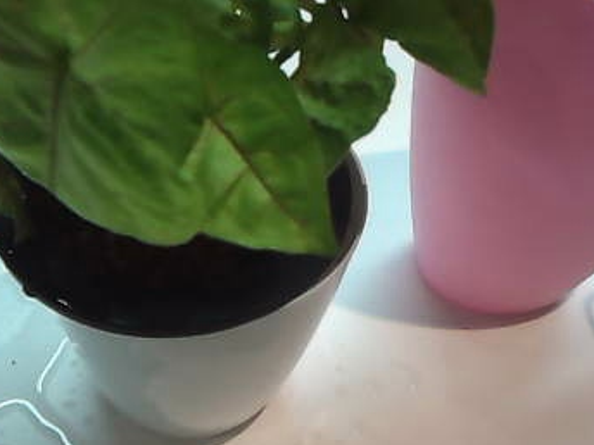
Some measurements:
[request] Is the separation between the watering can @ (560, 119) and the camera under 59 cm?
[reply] yes
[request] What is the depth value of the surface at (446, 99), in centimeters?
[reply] 33.1 cm
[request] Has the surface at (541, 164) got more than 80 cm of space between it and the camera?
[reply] no
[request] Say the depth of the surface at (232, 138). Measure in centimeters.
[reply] 17.1 cm
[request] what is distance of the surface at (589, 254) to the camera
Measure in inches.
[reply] 14.7 in
